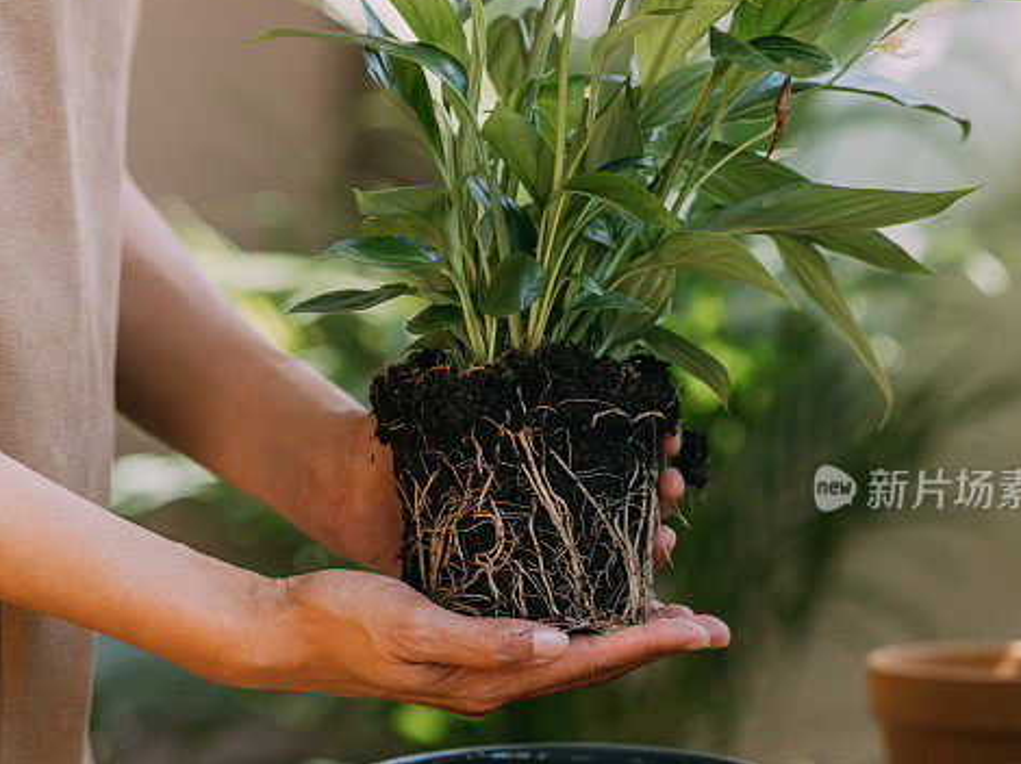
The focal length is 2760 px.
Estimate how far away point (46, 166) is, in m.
1.177
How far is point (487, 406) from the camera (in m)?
1.084
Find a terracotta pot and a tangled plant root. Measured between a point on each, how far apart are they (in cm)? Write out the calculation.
Terracotta pot: at (985, 712), depth ≈ 132.0 cm
Tangled plant root: at (528, 480), depth ≈ 109.5 cm
Offset in the image plane ≈ 24.1 cm
Depth offset = 132.0 − 109.5 = 22.5 cm
Straight-line distance = √(offset in the image plane² + depth offset²) = √(24.1² + 22.5²) = 33.0 cm
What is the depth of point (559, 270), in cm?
108.6
